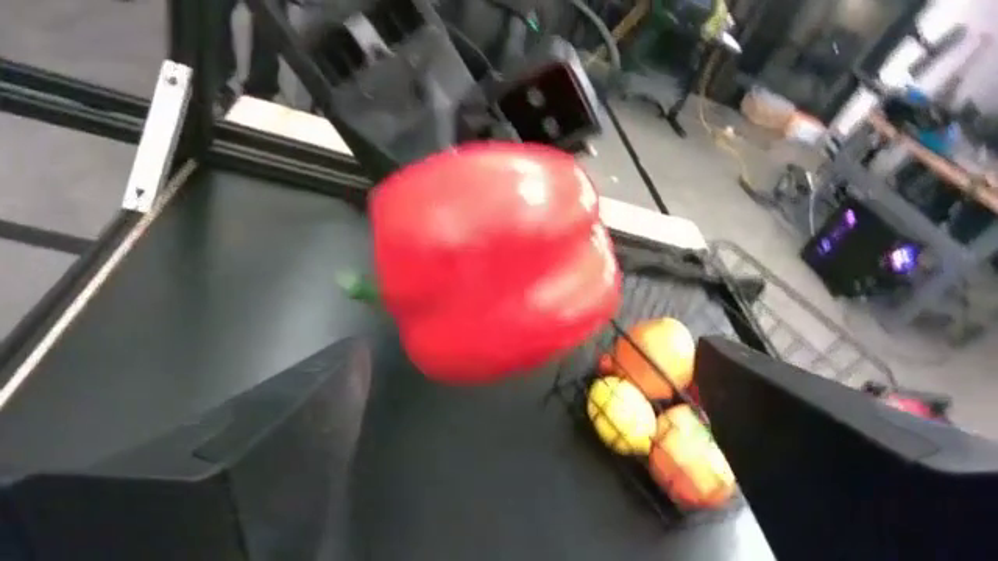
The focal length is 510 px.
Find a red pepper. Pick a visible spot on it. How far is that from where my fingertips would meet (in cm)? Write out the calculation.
Where the fingertips would meet: at (545, 366), depth: about 10.9 cm
Red pepper: at (496, 264), depth: about 14.5 cm
Forward = object depth - fingertip depth = 14.5 - 10.9 = 3.6 cm
Right of the fingertips: about -1.0 cm
Down from the fingertips: about -2.3 cm
Total distance = sqrt(forward^2 + right^2 + down^2) = sqrt(3.6^2 + (-1.0)^2 + (-2.3)^2) = 4.4 cm
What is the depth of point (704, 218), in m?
3.160
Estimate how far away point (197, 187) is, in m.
0.532
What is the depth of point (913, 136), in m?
3.086
